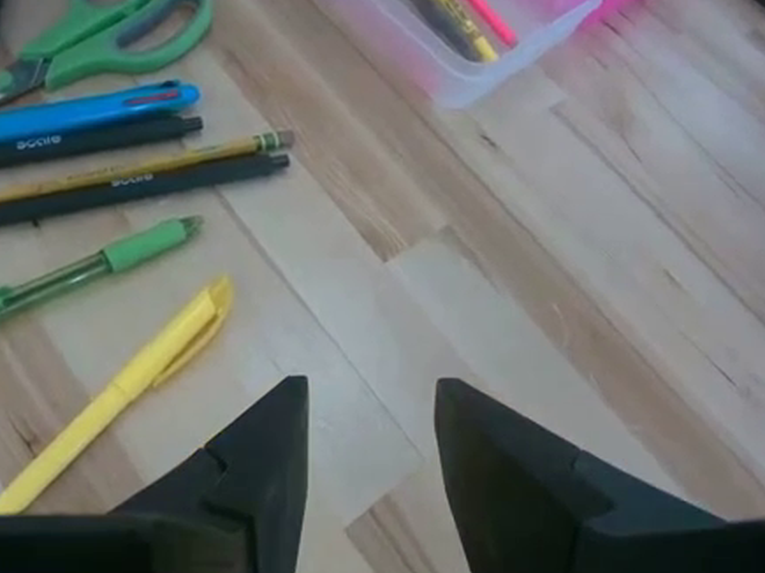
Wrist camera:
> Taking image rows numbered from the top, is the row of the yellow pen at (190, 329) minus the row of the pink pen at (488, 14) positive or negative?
Positive
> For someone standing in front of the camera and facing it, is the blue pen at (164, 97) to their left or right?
Right
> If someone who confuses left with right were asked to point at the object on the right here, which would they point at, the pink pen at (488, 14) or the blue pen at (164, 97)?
The blue pen
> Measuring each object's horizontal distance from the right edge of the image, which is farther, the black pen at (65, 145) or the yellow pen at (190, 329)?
The black pen
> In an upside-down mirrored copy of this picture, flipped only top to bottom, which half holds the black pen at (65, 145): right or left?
Left
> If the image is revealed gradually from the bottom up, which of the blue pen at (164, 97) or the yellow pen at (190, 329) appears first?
The yellow pen
